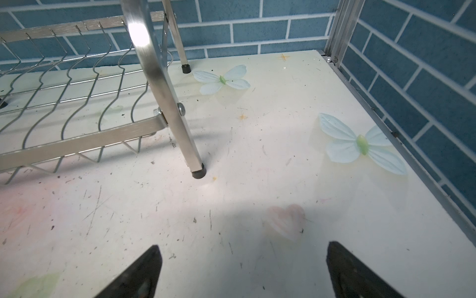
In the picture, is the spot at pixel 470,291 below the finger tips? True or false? true
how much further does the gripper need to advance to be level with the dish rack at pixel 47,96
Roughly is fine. 0.24 m
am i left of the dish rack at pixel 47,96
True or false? false
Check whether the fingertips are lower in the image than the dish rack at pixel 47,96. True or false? true
